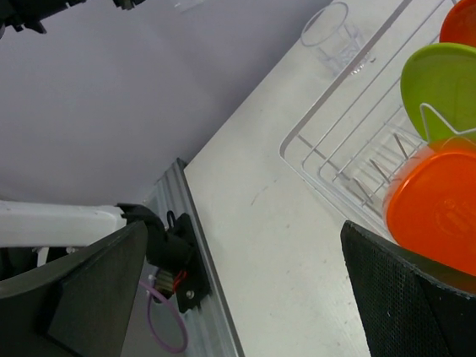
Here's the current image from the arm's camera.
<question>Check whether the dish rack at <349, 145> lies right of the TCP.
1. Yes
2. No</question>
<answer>1</answer>
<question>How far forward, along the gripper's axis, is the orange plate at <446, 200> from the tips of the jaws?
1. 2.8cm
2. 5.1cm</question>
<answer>2</answer>
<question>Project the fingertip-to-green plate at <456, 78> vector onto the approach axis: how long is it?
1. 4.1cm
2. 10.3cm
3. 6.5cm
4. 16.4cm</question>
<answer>4</answer>
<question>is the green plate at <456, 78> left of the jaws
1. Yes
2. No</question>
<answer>2</answer>
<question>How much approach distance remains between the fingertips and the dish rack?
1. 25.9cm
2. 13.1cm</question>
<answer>1</answer>
